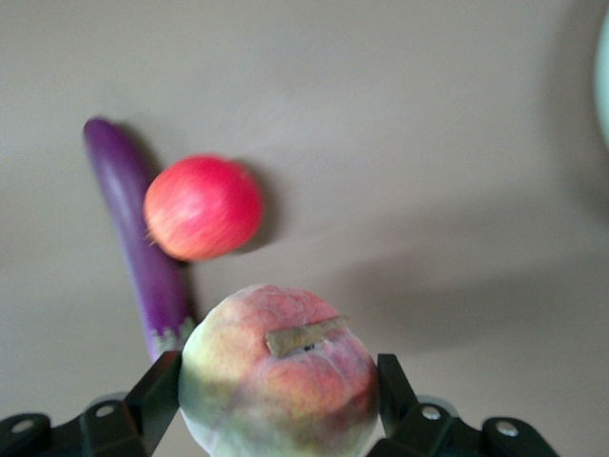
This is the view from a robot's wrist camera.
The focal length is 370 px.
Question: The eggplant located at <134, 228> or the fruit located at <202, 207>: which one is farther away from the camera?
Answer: My answer is the eggplant.

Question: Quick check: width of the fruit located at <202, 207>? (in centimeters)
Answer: Somewhere near 7.9 cm.

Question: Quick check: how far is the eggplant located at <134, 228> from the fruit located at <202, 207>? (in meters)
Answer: I get 0.083 m.

